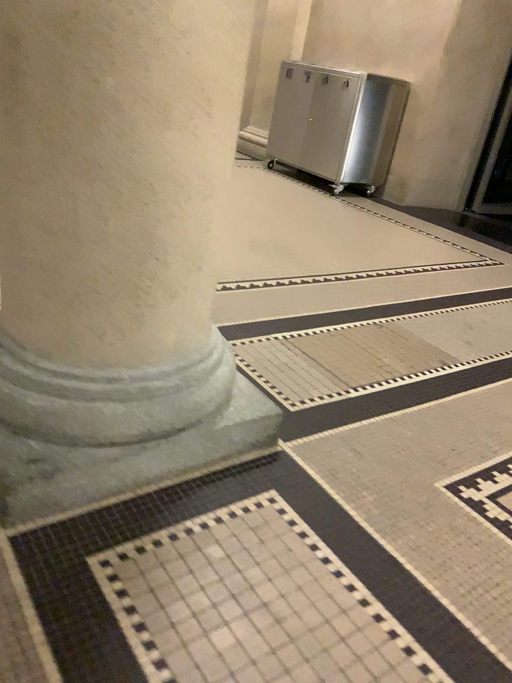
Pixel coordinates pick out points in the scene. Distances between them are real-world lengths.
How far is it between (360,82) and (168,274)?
424cm

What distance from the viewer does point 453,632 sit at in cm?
112

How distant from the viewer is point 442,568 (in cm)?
126

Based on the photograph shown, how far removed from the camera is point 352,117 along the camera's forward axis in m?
4.84

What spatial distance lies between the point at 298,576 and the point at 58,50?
1115 mm

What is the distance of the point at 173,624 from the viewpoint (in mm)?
1031

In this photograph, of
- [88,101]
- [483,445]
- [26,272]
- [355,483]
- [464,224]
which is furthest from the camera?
[464,224]

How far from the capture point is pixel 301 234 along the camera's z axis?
3680 mm

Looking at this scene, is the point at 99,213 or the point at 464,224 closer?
the point at 99,213

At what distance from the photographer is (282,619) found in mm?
1079

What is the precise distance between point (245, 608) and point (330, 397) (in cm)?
88

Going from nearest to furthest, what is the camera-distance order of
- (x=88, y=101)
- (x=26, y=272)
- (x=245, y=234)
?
(x=88, y=101) < (x=26, y=272) < (x=245, y=234)

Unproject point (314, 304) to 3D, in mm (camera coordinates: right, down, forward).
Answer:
(276, -138, 2623)

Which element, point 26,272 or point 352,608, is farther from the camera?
point 26,272

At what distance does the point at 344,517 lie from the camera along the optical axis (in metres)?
1.36

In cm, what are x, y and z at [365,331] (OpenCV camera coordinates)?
(47, -1, 243)

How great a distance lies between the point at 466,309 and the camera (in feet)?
9.50

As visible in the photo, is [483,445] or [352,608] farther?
[483,445]

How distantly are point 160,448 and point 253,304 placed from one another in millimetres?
1243

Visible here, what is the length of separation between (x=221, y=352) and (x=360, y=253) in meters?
2.19

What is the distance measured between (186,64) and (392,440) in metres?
1.17

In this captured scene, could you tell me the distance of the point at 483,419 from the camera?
1.91 metres

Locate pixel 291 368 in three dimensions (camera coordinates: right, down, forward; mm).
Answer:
(126, 120, 2002)
